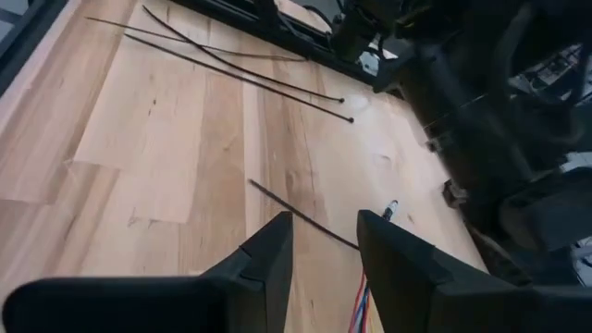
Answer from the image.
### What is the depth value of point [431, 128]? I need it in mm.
220 millimeters

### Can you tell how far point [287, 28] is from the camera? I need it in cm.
44.1 centimeters

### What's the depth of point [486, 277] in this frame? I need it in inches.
2.4 inches

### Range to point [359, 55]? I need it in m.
0.491 meters

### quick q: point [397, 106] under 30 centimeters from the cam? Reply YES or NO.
NO

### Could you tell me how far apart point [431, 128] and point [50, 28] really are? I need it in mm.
338 millimeters

